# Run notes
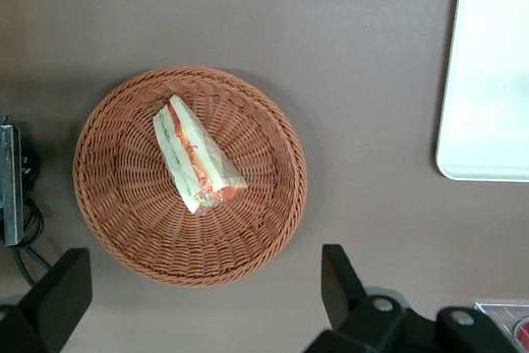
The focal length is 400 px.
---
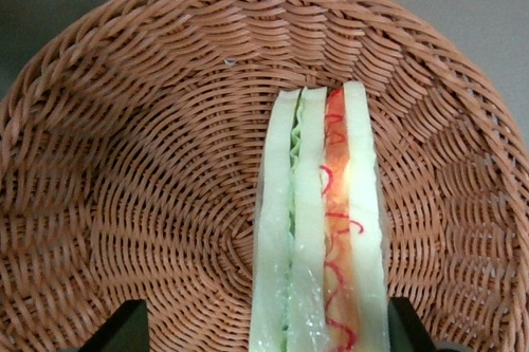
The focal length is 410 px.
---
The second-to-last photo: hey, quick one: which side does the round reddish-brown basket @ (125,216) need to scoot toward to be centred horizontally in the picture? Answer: right
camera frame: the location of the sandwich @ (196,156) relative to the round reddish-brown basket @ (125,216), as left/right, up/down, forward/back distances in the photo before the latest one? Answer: right: 11.5 centimetres, up: 9.3 centimetres, back: 10.3 centimetres
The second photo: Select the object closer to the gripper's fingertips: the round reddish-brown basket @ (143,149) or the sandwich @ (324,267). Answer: the sandwich
